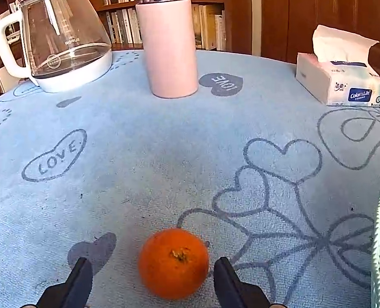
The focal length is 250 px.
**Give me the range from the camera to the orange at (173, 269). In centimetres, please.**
about 11.3 centimetres

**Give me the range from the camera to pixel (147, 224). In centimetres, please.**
about 16.7 centimetres

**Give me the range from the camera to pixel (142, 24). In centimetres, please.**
about 26.8 centimetres

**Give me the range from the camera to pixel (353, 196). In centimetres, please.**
about 18.0 centimetres

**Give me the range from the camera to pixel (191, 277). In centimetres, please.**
about 11.4 centimetres

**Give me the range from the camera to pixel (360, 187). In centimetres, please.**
about 18.8 centimetres

